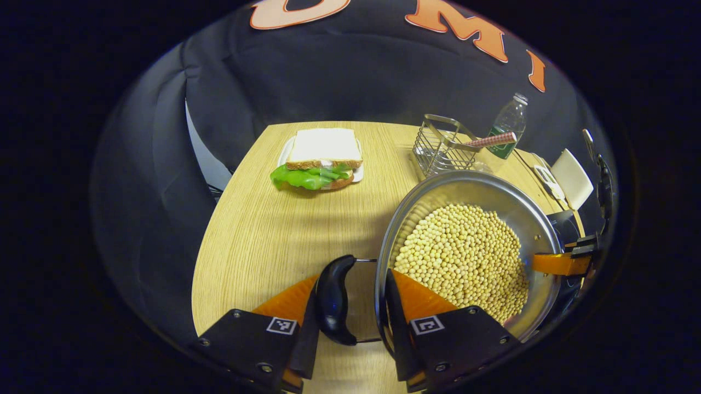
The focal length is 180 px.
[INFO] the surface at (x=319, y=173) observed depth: 205 mm
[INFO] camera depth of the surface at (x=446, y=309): 69 mm
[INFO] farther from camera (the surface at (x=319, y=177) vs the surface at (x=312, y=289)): The surface at (x=319, y=177)
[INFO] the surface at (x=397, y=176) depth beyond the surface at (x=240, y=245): 87 mm
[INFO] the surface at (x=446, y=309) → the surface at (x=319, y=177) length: 192 mm
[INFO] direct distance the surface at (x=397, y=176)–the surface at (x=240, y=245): 249 mm
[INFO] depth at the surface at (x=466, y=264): 157 mm
